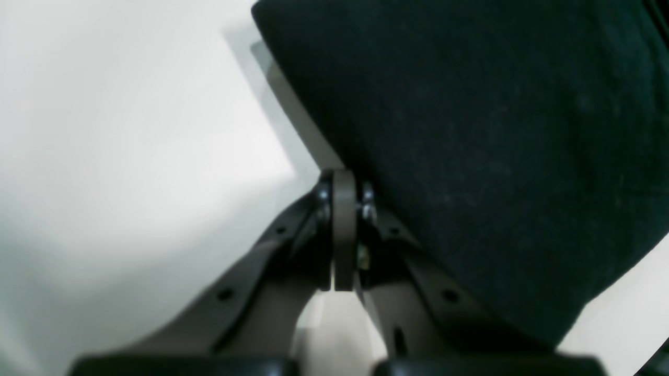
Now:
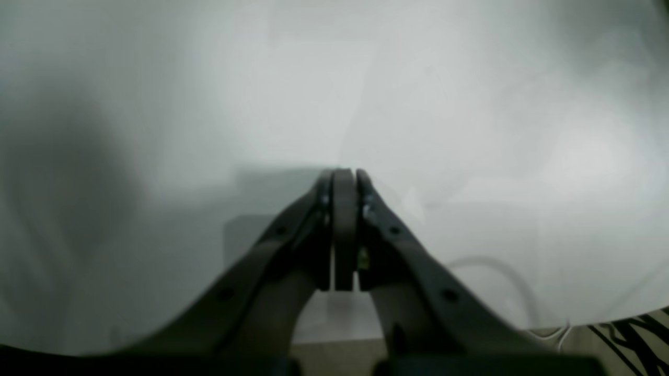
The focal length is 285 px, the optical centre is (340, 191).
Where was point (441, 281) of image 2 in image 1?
on the gripper
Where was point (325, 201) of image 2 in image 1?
on the gripper
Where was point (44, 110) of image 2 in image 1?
out of view
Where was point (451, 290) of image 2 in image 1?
on the gripper
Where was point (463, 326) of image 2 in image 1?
on the gripper
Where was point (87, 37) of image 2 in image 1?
out of view
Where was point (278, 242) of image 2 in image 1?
on the gripper
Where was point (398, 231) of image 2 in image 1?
on the gripper
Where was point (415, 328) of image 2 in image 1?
on the gripper
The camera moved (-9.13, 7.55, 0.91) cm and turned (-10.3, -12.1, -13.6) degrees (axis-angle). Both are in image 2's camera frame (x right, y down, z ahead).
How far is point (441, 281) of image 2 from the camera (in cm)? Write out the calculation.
Match in image 1: it moves with the camera, so can't triangulate
Estimated depth ≈ 6.7 cm
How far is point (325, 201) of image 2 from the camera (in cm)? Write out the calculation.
Match in image 1: it moves with the camera, so can't triangulate
Estimated depth ≈ 10.0 cm
